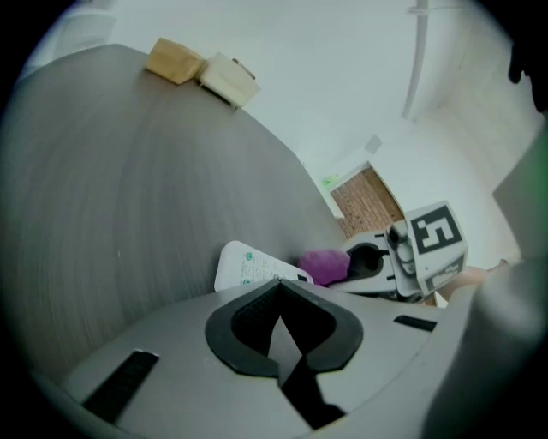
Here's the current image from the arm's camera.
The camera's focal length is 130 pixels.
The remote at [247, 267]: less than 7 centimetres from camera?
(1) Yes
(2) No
(2)

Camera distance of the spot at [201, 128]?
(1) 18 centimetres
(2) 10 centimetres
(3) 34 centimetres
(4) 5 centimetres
(1)

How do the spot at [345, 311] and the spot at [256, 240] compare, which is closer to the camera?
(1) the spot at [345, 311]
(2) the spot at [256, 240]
(1)

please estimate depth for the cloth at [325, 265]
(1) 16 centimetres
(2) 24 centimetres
(1)

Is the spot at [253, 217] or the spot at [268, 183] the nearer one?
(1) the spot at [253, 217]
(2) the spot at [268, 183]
(1)

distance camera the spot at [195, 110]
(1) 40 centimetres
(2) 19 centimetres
(2)

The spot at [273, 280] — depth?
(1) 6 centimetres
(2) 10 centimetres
(2)

